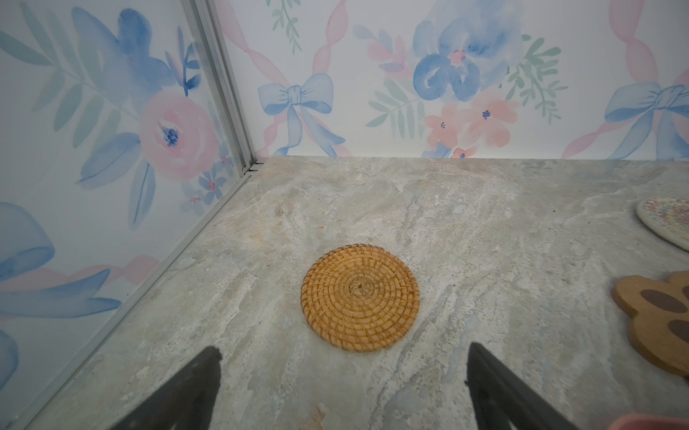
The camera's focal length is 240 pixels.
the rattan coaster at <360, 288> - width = 10.1 centimetres.
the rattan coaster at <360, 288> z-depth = 21.8 centimetres.
